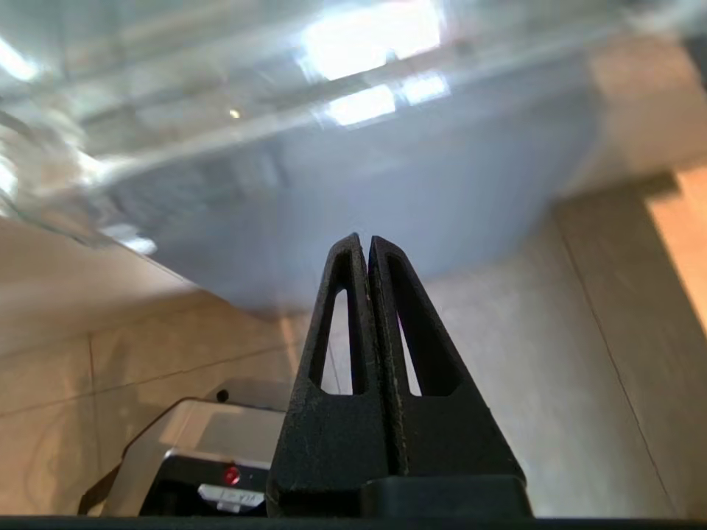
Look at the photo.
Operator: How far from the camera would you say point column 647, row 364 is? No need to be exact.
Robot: 1057 mm, roughly.
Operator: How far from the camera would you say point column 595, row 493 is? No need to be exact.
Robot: 1003 mm, roughly.
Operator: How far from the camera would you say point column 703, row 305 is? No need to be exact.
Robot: 1077 mm, roughly.
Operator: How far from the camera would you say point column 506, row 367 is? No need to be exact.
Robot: 1088 mm, roughly.
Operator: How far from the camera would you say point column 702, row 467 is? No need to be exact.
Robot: 995 mm, roughly.
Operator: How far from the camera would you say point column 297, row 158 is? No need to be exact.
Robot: 449 mm, roughly.
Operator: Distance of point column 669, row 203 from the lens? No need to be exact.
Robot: Estimated at 1143 mm.
